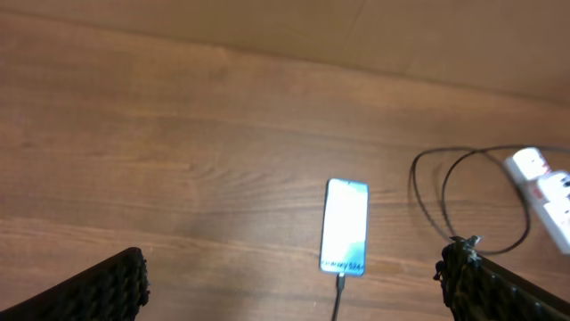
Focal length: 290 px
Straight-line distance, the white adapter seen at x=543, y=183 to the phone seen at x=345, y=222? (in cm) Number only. 37.6
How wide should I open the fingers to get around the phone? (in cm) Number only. 7.7
